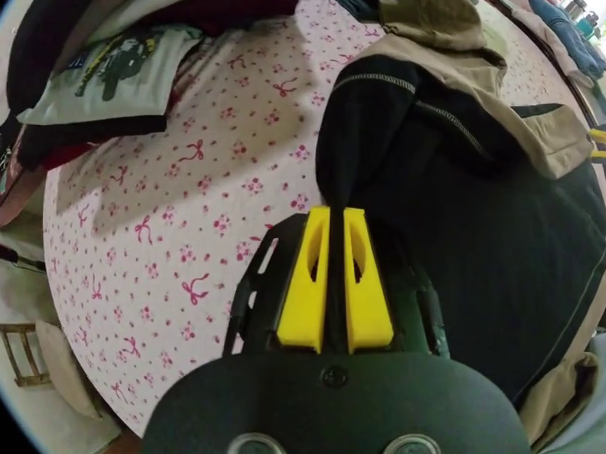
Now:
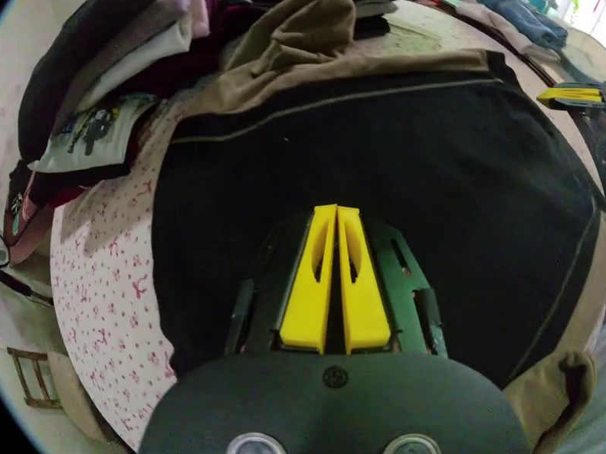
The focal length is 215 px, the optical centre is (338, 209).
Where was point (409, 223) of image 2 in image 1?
[500, 233]
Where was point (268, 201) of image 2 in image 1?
[387, 195]
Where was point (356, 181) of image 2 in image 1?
[466, 185]
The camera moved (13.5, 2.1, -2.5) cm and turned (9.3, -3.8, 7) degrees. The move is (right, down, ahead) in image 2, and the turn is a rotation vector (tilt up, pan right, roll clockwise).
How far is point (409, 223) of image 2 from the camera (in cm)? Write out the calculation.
Same point in image 1: (500, 233)
Lens distortion: too large to triangulate
Estimated depth ≈ 21.8 cm
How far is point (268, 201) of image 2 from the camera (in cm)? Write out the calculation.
Same point in image 1: (387, 195)
Lens distortion: small
Corrected for the turn = (387, 195) rotated by (-9.3, 3.8, -7) degrees = (402, 223)
Parallax in x = 402 - 268 = 134 px
Pixels from centre = 402 - 338 = 64 px
Depth = (focal length × move right - pixels from centre × move ahead) / parallax = (215 × 13.5 - 64 × (-2.5)) / 134 = (2902.5 - (-160)) / 134 = 3062.5 / 134 = 22.9 cm
